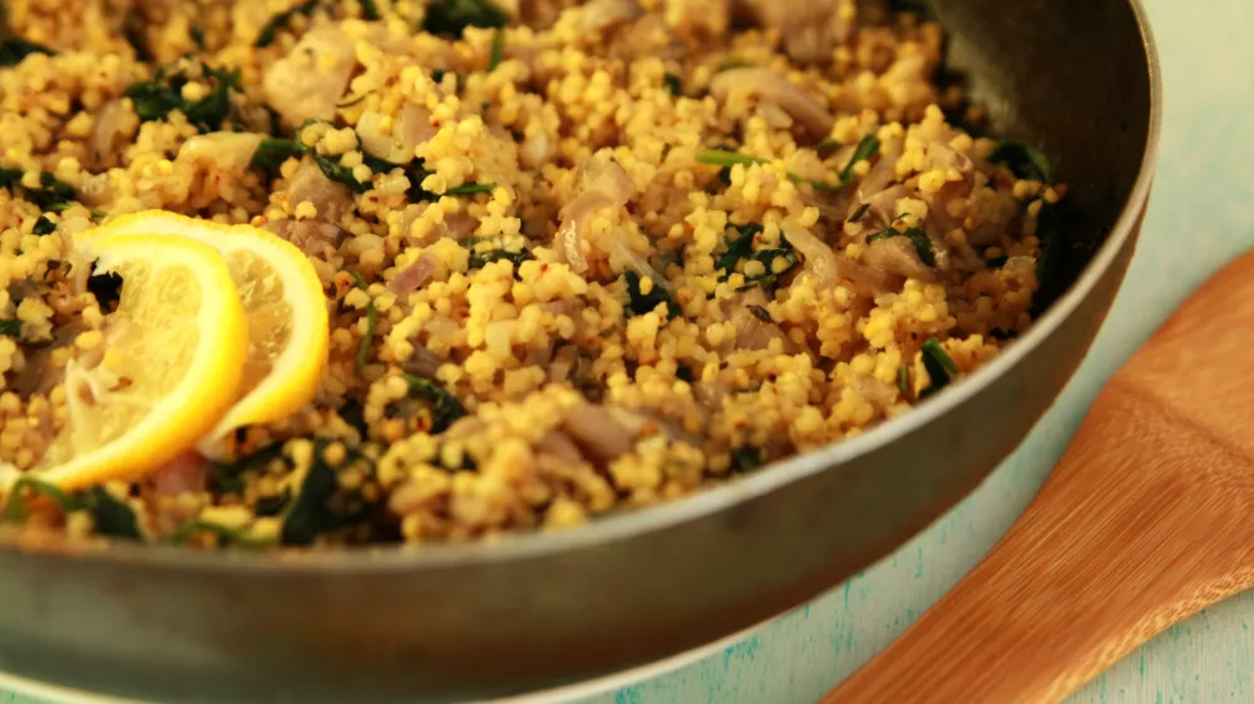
Would the spinach leaf @ (173,99) be farther from the viewpoint than the lemon slice @ (151,363)?
yes
What's the camera's distance to the surface at (620,117)? In cm, please.
42.2 centimetres
Pick the nearer of the surface at (330,565) and the surface at (781,263).
the surface at (330,565)
Estimate the camera's range to the surface at (432,390). In cm, please.
36.6 centimetres
Please determine how far apart the lemon slice @ (151,363) and the spinach leaf @ (173,99) are. In cm, please.
9.2 centimetres
From the surface at (781,263), how far is the surface at (432,390)? In cm, please.
8.4 centimetres
